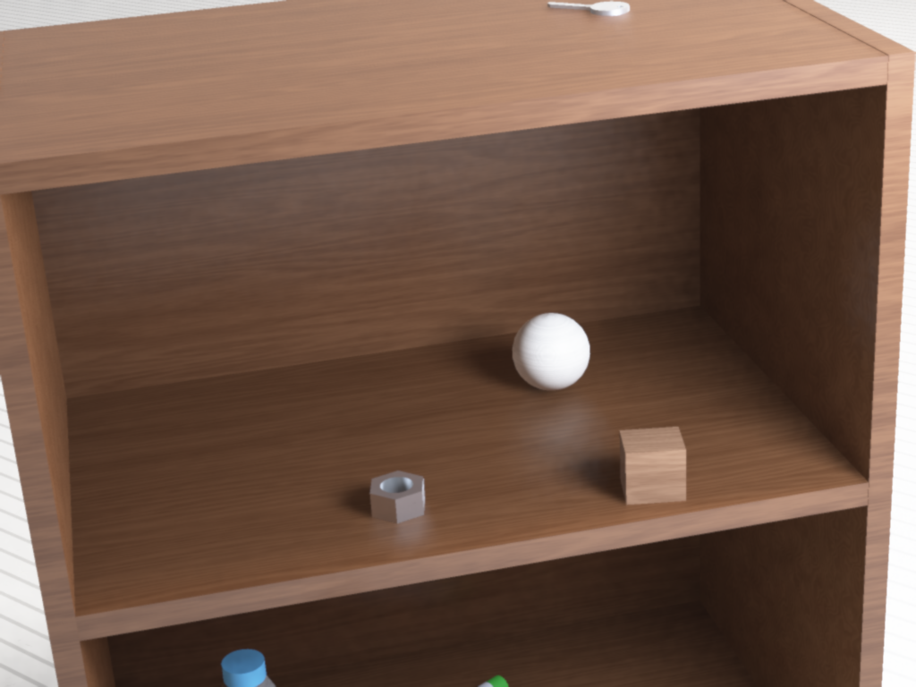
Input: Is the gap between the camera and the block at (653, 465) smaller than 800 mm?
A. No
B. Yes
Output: A
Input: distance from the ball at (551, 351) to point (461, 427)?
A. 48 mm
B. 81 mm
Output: B
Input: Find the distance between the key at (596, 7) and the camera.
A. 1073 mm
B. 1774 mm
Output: A
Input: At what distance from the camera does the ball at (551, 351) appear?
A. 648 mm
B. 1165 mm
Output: B
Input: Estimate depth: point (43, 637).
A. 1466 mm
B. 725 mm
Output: A
